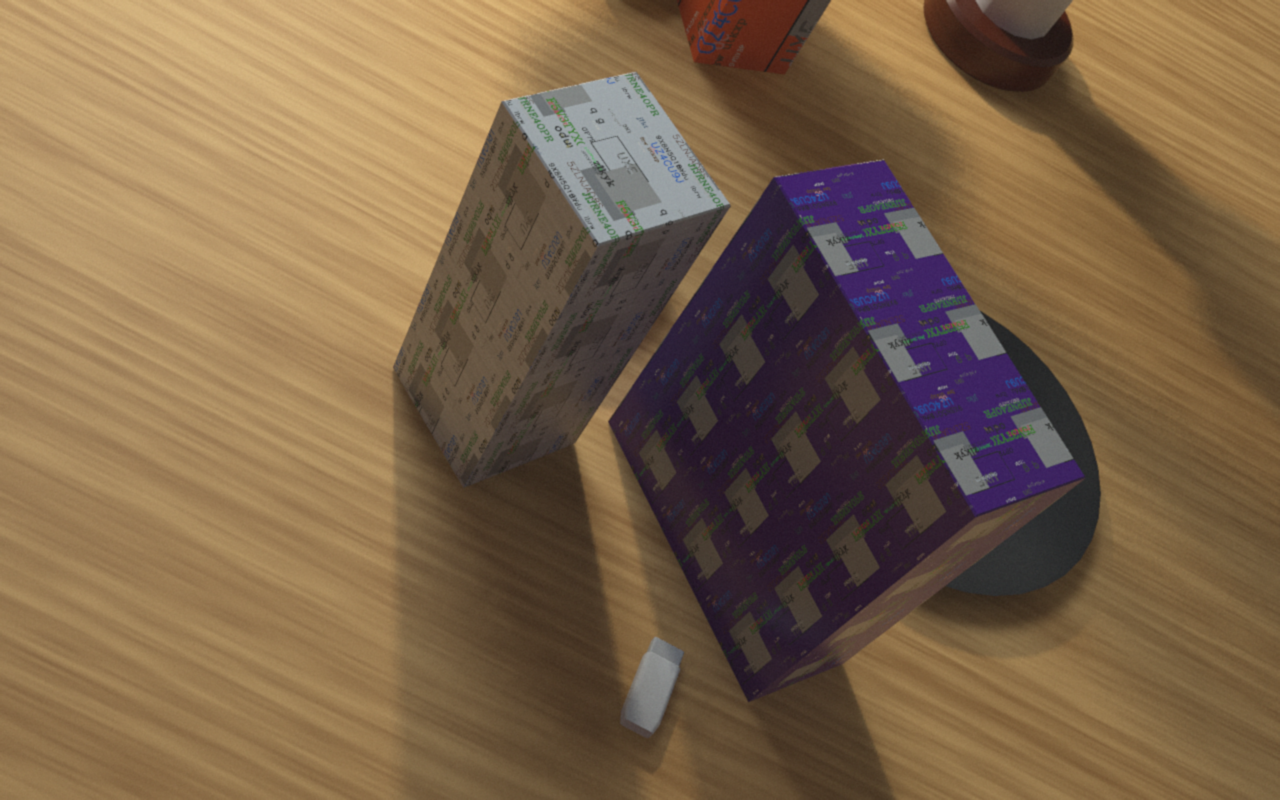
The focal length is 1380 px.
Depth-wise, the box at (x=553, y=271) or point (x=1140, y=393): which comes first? That's the box at (x=553, y=271).
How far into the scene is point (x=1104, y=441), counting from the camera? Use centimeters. Point (x=1104, y=441) sits about 88.4 centimeters away.
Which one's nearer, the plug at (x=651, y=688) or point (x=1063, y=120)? The plug at (x=651, y=688).
